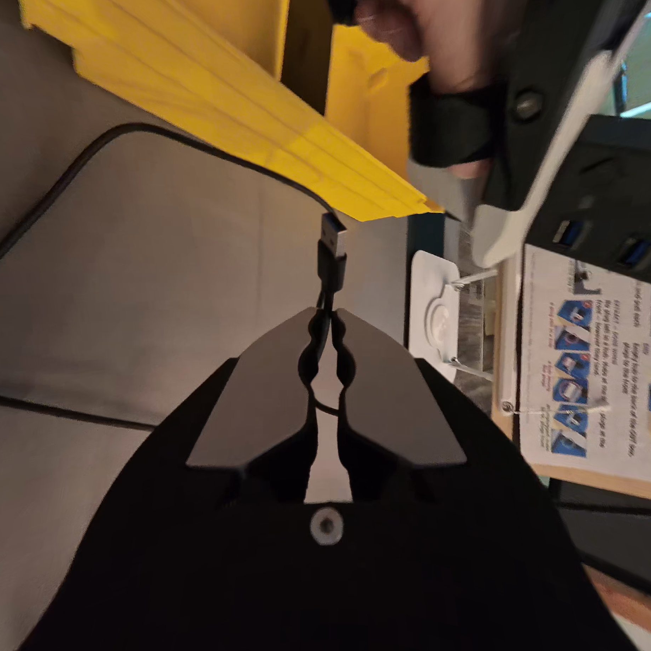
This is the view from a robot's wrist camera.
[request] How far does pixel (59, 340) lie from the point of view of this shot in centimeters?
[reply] 17.5
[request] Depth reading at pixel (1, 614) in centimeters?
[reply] 16.0
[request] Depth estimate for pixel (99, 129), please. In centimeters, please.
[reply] 18.6
